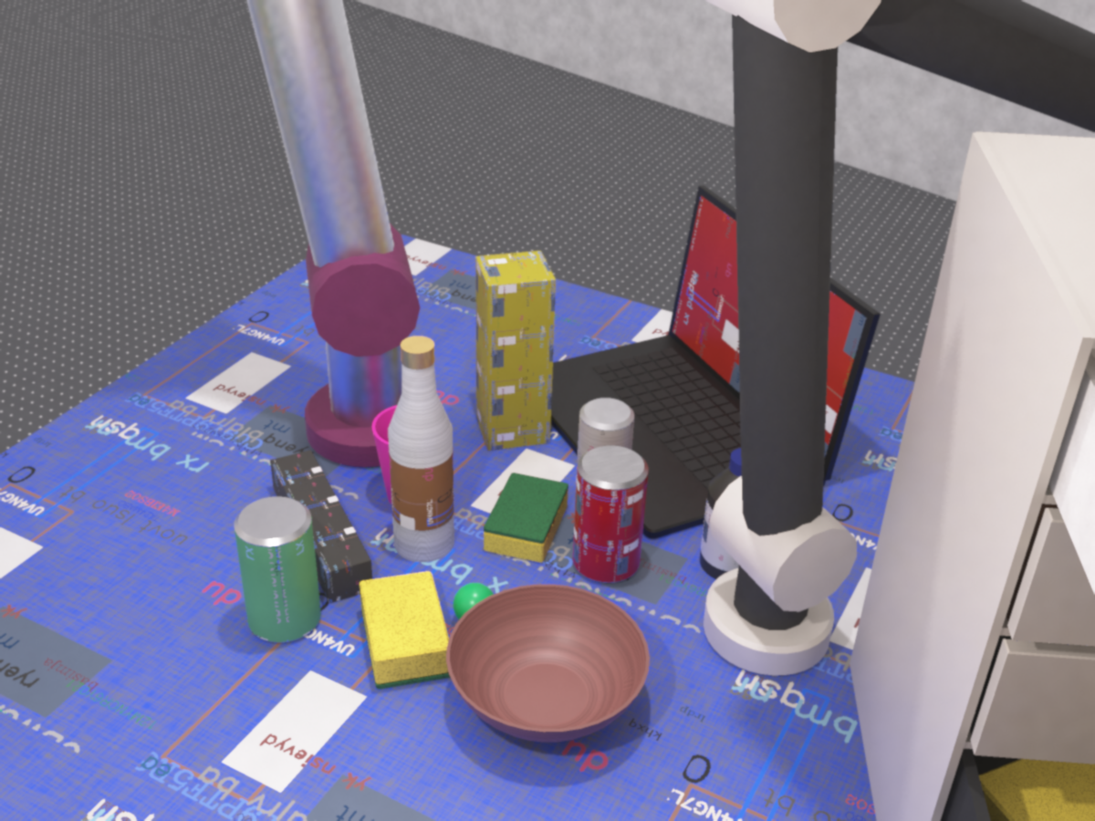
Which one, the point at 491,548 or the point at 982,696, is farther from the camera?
the point at 491,548

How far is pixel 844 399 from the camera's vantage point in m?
1.295

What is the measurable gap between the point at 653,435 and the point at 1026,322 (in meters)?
0.703

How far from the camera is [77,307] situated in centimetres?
304.7

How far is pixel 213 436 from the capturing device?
139.3cm

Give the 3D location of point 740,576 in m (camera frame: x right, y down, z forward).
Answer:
(0.171, 0.148, 1.118)

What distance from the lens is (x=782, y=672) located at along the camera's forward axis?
3.654 ft

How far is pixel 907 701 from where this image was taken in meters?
0.924

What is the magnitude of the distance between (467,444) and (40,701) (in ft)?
1.692

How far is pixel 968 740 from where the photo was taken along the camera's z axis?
2.624 feet

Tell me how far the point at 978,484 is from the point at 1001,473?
4.4 centimetres

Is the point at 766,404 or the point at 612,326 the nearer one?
the point at 766,404

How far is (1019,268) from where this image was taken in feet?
2.405

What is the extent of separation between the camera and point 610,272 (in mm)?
3274

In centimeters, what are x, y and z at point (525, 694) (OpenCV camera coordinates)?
(-1.9, 24.6, 108.8)

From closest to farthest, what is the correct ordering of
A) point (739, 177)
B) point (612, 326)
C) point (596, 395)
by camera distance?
point (739, 177) → point (596, 395) → point (612, 326)

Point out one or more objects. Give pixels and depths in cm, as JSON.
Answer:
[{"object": "box", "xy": [328, 525], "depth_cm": 121.1}]

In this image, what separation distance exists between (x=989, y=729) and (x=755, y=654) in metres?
0.345
